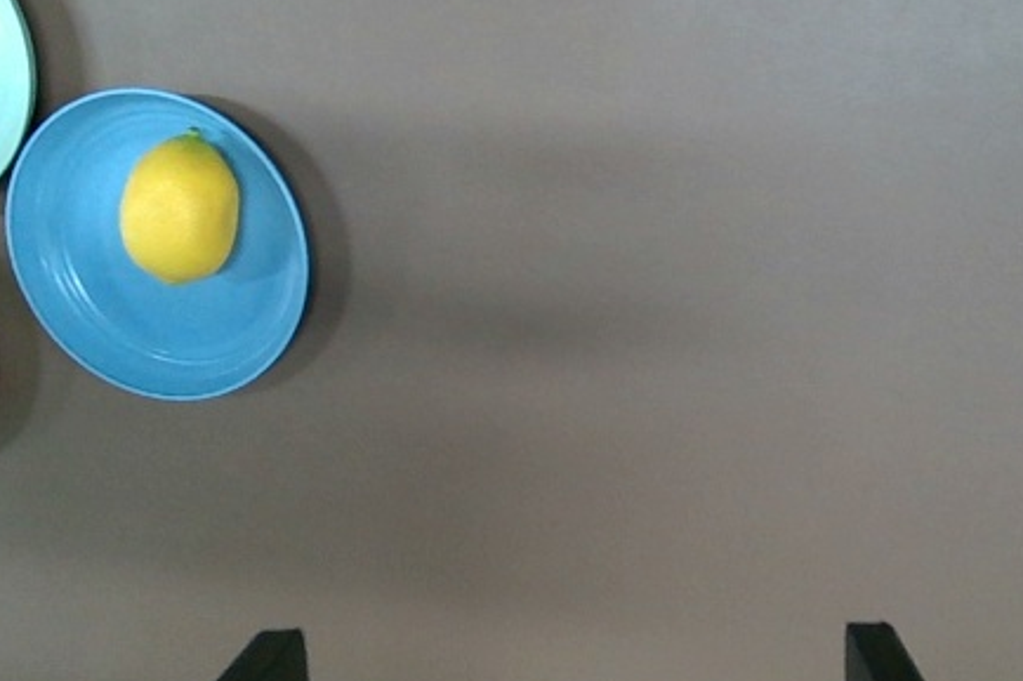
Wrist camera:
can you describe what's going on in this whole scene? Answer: a blue plate with a yellow lemon on it sits toward the upper left of a plain grayish-brown surface, and the edge of something pale mint green pokes in at the top left corner. the rest of the surface is mostly empty. two dark gripper fingertips show along the bottom edge.
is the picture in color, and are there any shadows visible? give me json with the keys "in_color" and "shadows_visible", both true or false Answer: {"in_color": true, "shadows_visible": true}
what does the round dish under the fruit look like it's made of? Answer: shiny plastic or glazed ceramic
How far from the camera would you say the blue plate @ (x=189, y=335) is? Measure in m. Answer in a sentence. Answer: The depth is 0.591 metres.
Can I get the width of the lemon @ (x=177, y=206)? Measure in m. Tell me briefly. Answer: The lemon @ (x=177, y=206): about 0.076 metres.
